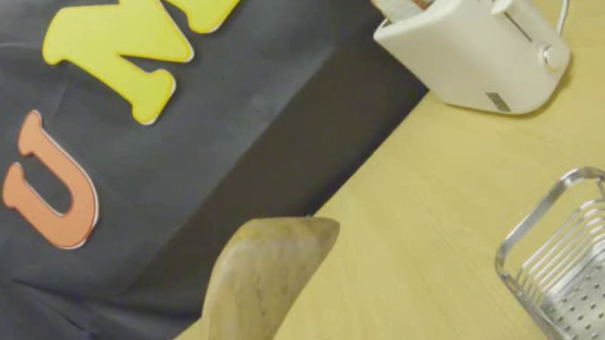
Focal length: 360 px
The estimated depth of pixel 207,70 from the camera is 57cm.
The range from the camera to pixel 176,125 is 61cm.
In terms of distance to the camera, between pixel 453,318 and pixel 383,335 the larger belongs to pixel 383,335.
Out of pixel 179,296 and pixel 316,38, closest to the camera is pixel 316,38.
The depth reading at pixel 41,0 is 50cm.
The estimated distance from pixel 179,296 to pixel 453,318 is 71cm.
